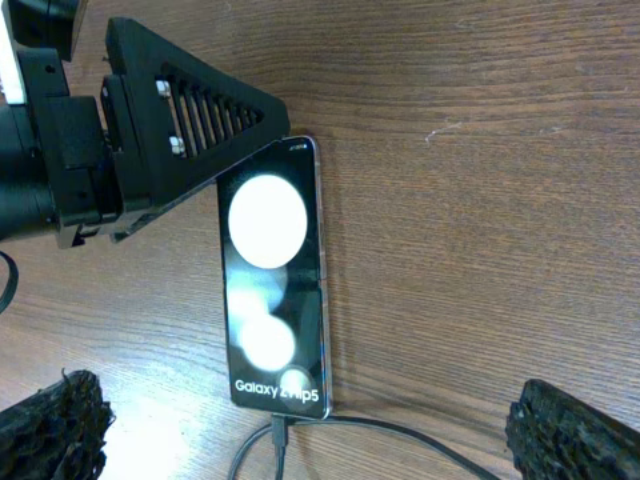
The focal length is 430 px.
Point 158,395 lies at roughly 32 cm from the camera.
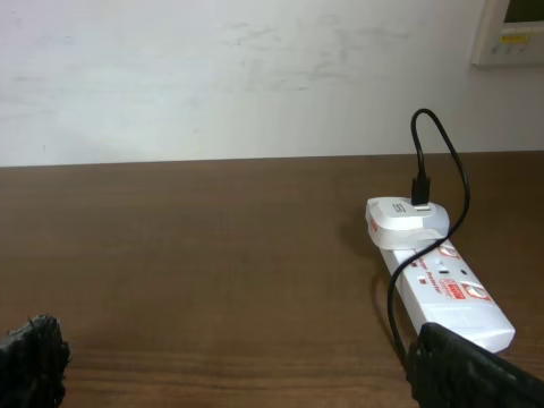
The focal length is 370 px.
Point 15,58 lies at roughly 52 cm from the camera.
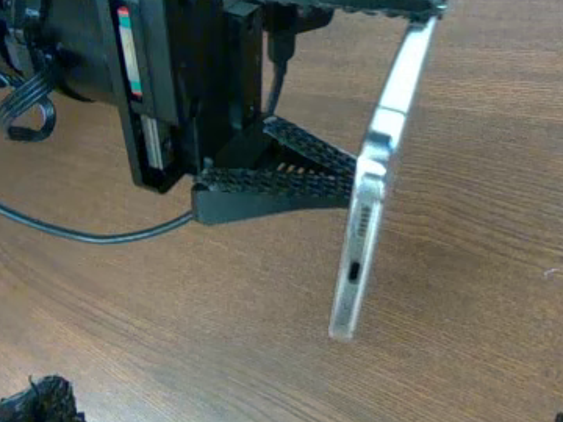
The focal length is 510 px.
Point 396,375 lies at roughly 31 cm from the camera.
